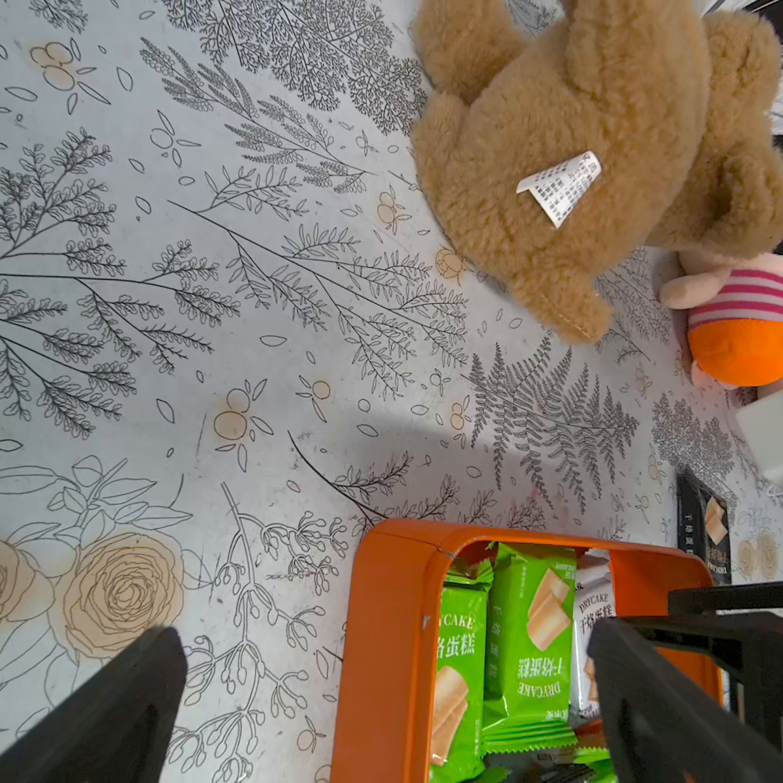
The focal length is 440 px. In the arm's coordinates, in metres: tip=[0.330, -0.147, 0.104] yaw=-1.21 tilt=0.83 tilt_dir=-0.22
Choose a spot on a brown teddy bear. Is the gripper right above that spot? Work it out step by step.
Brown teddy bear: at (602, 88)
Going straight down, the gripper lands at: (255, 573)
Offset right in the image ≈ 0.098 m
Offset up in the image ≈ 0.172 m
Image right, in the arm's axes = (cos(yaw), sin(yaw)) = (cos(-1.21), sin(-1.21)) = (0.353, -0.936)
Image up, in the arm's axes = (-sin(yaw), cos(yaw)) = (0.936, 0.353)
Move = offset right × image right + offset up × image up = 0.098 × (0.353, -0.936) + 0.172 × (0.936, 0.353) = (0.196, -0.031) m
Goal = tip + move = (0.330, -0.147) + (0.196, -0.031) = (0.526, -0.178) m
Distance to move = √(0.196² + (-0.031)²) = 0.198 m
Lined up (within 0.02 m)? 0.198 ≥ 0.02, so no
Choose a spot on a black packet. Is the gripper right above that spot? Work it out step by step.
Black packet: at (698, 501)
Going straight down, the gripper lands at: (255, 573)
Offset right in the image ≈ 0.314 m
Offset up in the image ≈ 0.020 m
Image right, in the arm's axes = (cos(yaw), sin(yaw)) = (cos(-1.21), sin(-1.21)) = (0.353, -0.936)
Image up, in the arm's axes = (-sin(yaw), cos(yaw)) = (0.936, 0.353)
Move = offset right × image right + offset up × image up = 0.314 × (0.353, -0.936) + 0.020 × (0.936, 0.353) = (0.130, -0.287) m
Goal = tip + move = (0.330, -0.147) + (0.130, -0.287) = (0.460, -0.434) m
Distance to move = √(0.130² + (-0.287)²) = 0.315 m
Lined up (within 0.02 m)? 0.315 ≥ 0.02, so no
